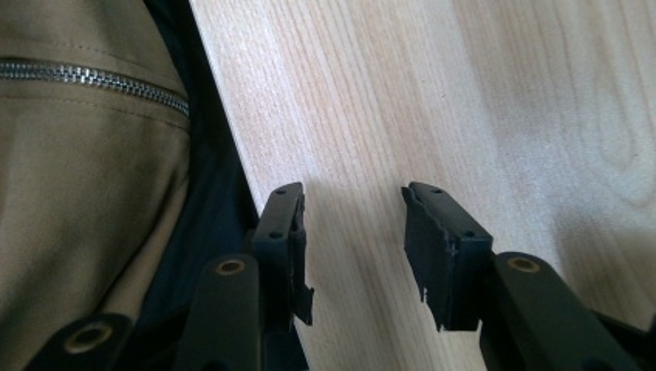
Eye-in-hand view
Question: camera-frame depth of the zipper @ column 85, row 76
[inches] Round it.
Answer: ~5 inches

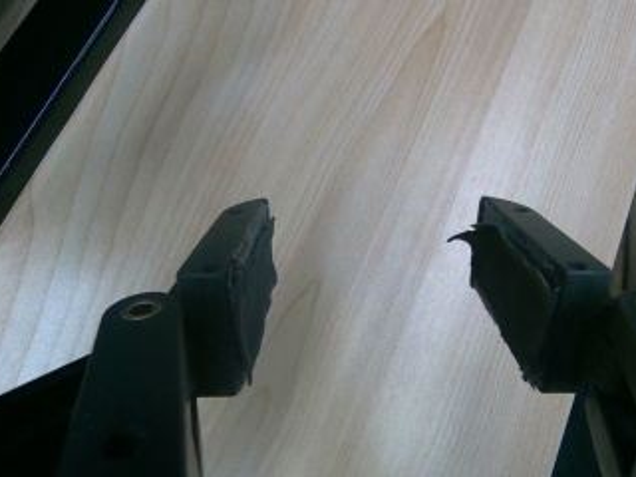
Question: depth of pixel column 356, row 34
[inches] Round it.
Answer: ~8 inches

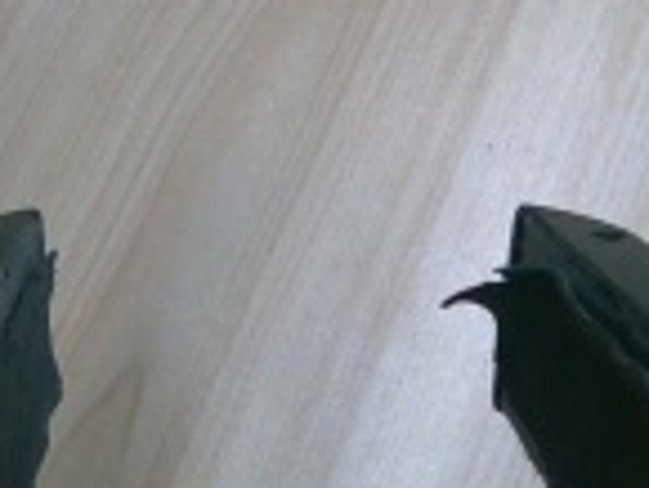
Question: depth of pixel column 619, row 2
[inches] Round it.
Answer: ~9 inches

